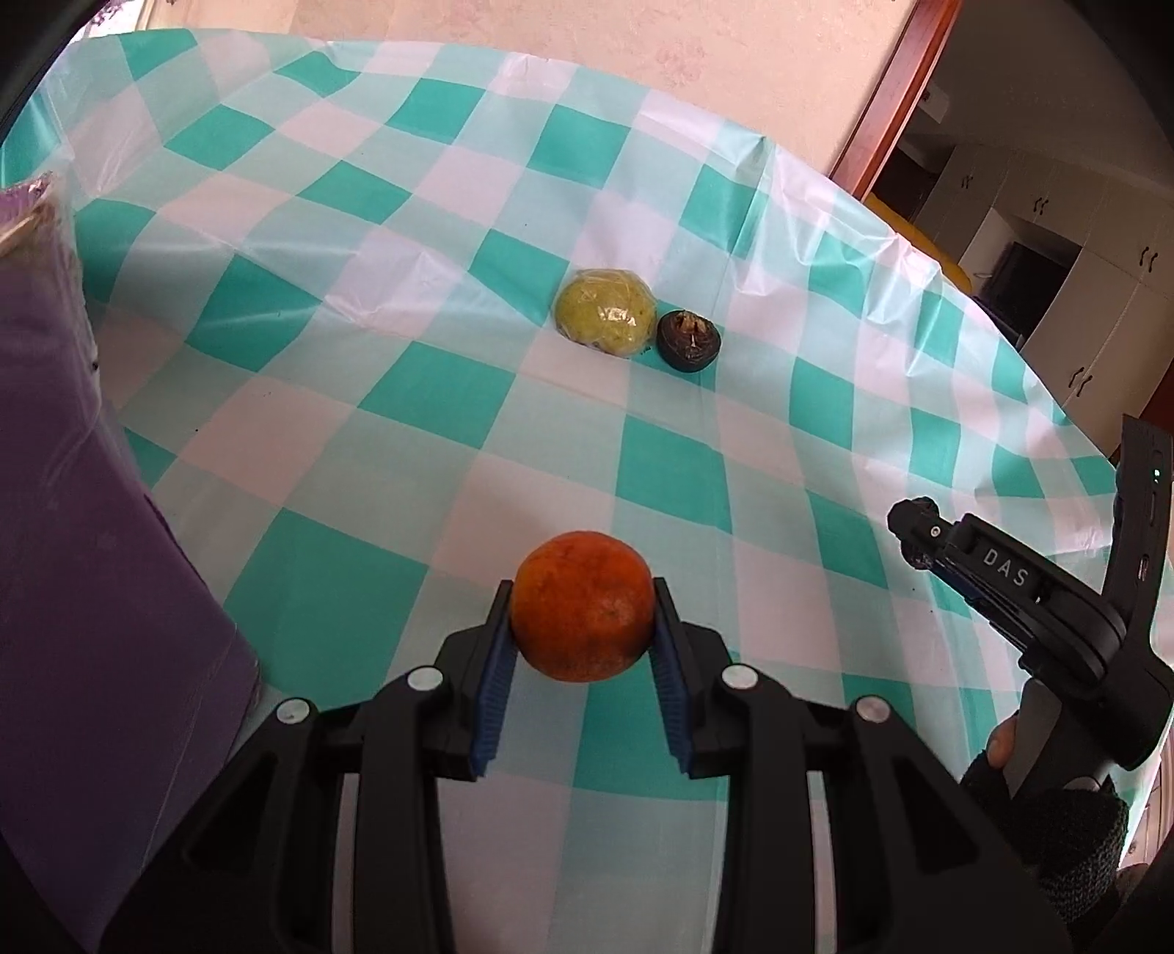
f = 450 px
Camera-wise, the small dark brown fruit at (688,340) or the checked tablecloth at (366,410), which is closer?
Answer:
checked tablecloth
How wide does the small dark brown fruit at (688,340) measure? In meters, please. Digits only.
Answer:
0.042
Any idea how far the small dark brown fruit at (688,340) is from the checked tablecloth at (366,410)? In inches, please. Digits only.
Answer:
7.3
